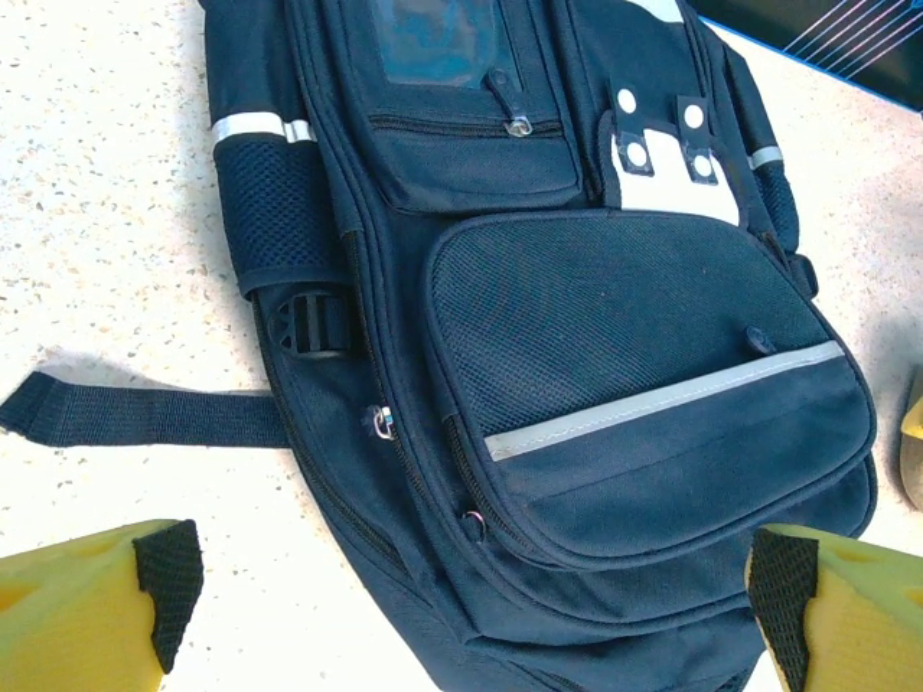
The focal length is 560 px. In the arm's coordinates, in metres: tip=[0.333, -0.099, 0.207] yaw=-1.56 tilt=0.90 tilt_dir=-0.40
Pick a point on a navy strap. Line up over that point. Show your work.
Navy strap: at (52, 411)
Where the gripper would land: (283, 541)
Gap right in the image ≈ -0.099 m
Gap up in the image ≈ 0.051 m
Image right, in the arm's axes = (cos(yaw), sin(yaw)) = (cos(-1.56), sin(-1.56)) = (0.011, -1.000)
Image up, in the arm's axes = (-sin(yaw), cos(yaw)) = (1.000, 0.011)
Move = gap right × image right + gap up × image up = -0.099 × (0.011, -1.000) + 0.051 × (1.000, 0.011) = (0.050, 0.100) m
New position = tip + move = (0.333, -0.099) + (0.050, 0.100) = (0.383, 0.001) m
Distance to move = √(0.050² + 0.100²) = 0.112 m
Lined up before the move (within 0.02 m)? 0.112 ≥ 0.02, so no
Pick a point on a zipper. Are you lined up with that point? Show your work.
Zipper: at (315, 479)
Where the gripper would land: (283, 541)
Gap right in the image ≈ 0.007 m
Gap up in the image ≈ 0.027 m
Image right, in the arm's axes = (cos(yaw), sin(yaw)) = (cos(-1.56), sin(-1.56)) = (0.011, -1.000)
Image up, in the arm's axes = (-sin(yaw), cos(yaw)) = (1.000, 0.011)
Move = gap right × image right + gap up × image up = 0.007 × (0.011, -1.000) + 0.027 × (1.000, 0.011) = (0.027, -0.007) m
New position = tip + move = (0.333, -0.099) + (0.027, -0.007) = (0.360, -0.106) m
Distance to move = √(0.027² + (-0.007)²) = 0.028 m
Lined up (within 0.02 m)? 0.028 ≥ 0.02, so no
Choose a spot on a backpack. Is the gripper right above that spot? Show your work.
Backpack: at (558, 371)
Where the gripper would land: (283, 541)
Gap right in the image ≈ 0.088 m
Gap up in the image ≈ 0.067 m
Image right, in the arm's axes = (cos(yaw), sin(yaw)) = (cos(-1.56), sin(-1.56)) = (0.011, -1.000)
Image up, in the arm's axes = (-sin(yaw), cos(yaw)) = (1.000, 0.011)
Move = gap right × image right + gap up × image up = 0.088 × (0.011, -1.000) + 0.067 × (1.000, 0.011) = (0.068, -0.087) m
New position = tip + move = (0.333, -0.099) + (0.068, -0.087) = (0.401, -0.186) m
Distance to move = √(0.068² + (-0.087)²) = 0.110 m
Lined up (within 0.02 m)? 0.110 ≥ 0.02, so no
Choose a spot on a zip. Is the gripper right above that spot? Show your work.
Zip: at (545, 129)
Where the gripper would land: (283, 541)
Gap right in the image ≈ 0.100 m
Gap up in the image ≈ 0.207 m
Image right, in the arm's axes = (cos(yaw), sin(yaw)) = (cos(-1.56), sin(-1.56)) = (0.011, -1.000)
Image up, in the arm's axes = (-sin(yaw), cos(yaw)) = (1.000, 0.011)
Move = gap right × image right + gap up × image up = 0.100 × (0.011, -1.000) + 0.207 × (1.000, 0.011) = (0.208, -0.098) m
New position = tip + move = (0.333, -0.099) + (0.208, -0.098) = (0.541, -0.197) m
Distance to move = √(0.208² + (-0.098)²) = 0.230 m
Lined up (within 0.02 m)? 0.230 ≥ 0.02, so no
